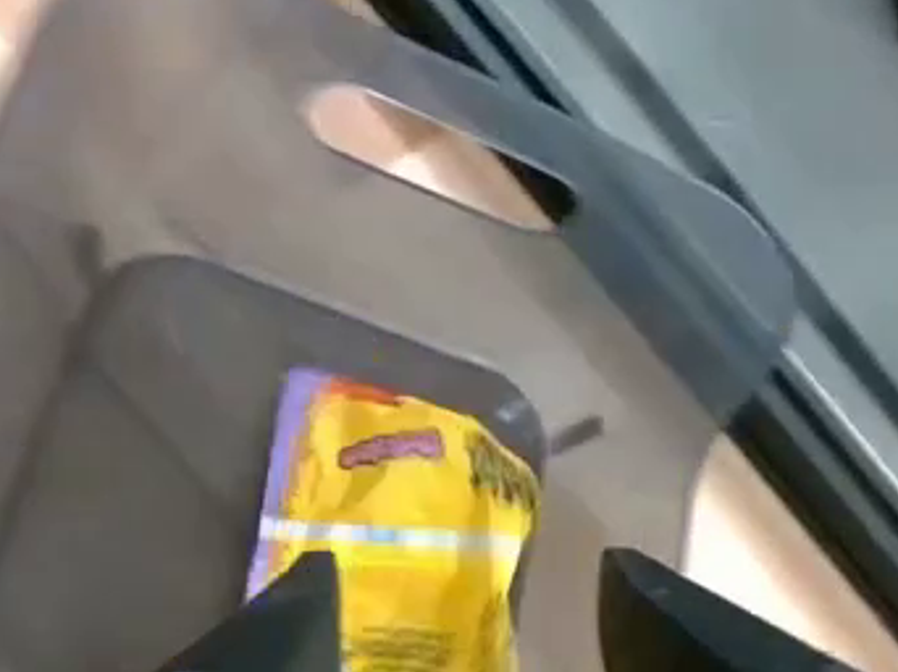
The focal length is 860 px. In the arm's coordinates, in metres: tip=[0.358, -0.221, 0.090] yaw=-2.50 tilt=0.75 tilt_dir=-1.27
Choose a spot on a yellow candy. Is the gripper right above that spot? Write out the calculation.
Yellow candy: at (403, 552)
Where the gripper would land: (334, 665)
Gap right in the picture ~ 0.010 m
Gap up in the picture ~ 0.023 m
Picture right, in the arm's axes = (cos(yaw), sin(yaw)) = (cos(-2.50), sin(-2.50)) = (-0.801, -0.598)
Picture up, in the arm's axes = (-sin(yaw), cos(yaw)) = (0.598, -0.801)
Move = gap right * picture right + gap up * picture up = 0.010 * (-0.801, -0.598) + 0.023 * (0.598, -0.801) = (0.006, -0.024) m
Goal = tip + move = (0.358, -0.221) + (0.006, -0.024) = (0.364, -0.245) m
Distance to move = sqrt(0.006**2 + (-0.024)**2) = 0.025 m
Lined up (within 0.02 m)? 0.025 >= 0.02, so no
